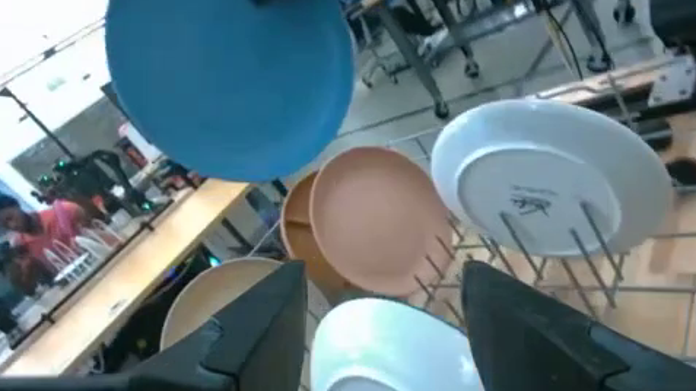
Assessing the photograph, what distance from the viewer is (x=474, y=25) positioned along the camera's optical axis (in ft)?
11.532

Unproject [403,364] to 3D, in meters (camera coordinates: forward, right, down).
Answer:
(0.258, 0.030, 0.092)

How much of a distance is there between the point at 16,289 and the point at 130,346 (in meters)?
0.947

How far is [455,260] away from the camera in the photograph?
0.644 meters

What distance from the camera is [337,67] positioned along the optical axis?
15.63 inches

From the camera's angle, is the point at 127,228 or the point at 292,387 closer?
the point at 292,387

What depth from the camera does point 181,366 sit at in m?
0.060

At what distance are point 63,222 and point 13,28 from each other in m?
2.342

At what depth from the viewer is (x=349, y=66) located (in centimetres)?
39.8

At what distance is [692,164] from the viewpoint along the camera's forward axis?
1.625 feet

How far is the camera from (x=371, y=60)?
494.5 cm

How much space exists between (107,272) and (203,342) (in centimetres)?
249.3

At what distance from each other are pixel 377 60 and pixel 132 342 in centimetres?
364.9

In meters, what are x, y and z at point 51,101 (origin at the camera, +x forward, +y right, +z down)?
(3.921, -2.494, -0.792)

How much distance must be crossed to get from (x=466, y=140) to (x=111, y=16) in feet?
0.932

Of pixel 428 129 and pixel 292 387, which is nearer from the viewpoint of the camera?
pixel 292 387

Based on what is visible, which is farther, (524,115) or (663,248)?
(663,248)

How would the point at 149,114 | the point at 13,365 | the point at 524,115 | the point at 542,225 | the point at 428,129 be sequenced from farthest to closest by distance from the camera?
1. the point at 428,129
2. the point at 13,365
3. the point at 542,225
4. the point at 524,115
5. the point at 149,114

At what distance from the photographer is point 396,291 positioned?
0.548m

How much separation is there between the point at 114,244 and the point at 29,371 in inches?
31.84

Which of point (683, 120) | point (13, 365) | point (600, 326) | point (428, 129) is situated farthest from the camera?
point (428, 129)

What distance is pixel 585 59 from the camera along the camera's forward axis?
8.749 feet

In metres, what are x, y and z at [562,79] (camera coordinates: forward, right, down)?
(2.773, 1.256, -0.680)
